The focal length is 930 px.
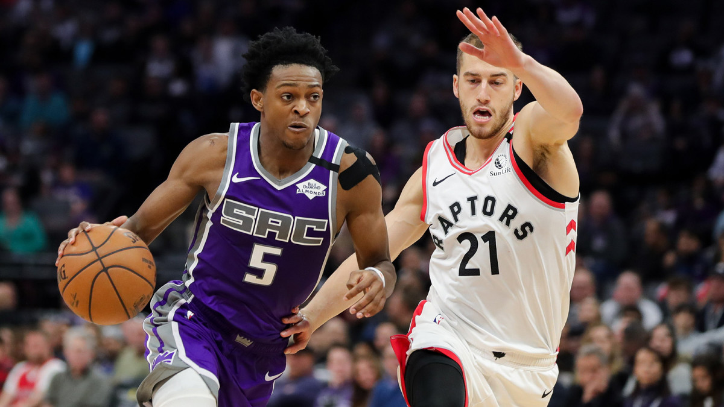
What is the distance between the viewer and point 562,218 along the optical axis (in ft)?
16.8

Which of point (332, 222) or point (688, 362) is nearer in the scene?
point (332, 222)

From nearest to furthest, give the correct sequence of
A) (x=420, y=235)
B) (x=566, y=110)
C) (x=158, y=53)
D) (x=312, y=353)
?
1. (x=566, y=110)
2. (x=420, y=235)
3. (x=312, y=353)
4. (x=158, y=53)

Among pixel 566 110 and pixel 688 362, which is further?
pixel 688 362

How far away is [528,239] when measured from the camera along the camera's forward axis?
5.09 metres

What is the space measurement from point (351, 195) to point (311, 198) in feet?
0.78

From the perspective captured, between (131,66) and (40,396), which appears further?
(131,66)

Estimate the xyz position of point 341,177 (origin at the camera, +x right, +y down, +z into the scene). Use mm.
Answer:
(-119, -148, 5336)

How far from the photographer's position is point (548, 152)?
502 centimetres

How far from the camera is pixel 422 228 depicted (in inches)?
227

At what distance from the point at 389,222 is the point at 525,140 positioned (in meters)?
1.14

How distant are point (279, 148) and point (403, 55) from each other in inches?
457

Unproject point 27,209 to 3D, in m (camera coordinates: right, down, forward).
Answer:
(-5.48, 0.10, 15.30)

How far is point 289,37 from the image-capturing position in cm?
536

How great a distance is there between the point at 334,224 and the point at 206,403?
1234 millimetres

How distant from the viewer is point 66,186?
15602mm

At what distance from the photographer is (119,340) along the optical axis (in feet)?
40.3

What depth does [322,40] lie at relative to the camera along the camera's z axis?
58.1ft

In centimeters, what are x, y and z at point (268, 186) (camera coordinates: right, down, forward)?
(-52, -10, 521)

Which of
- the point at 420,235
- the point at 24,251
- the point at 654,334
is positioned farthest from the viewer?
the point at 24,251

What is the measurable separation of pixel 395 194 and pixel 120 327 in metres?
4.16

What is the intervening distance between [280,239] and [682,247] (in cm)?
720

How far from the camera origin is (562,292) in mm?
5289
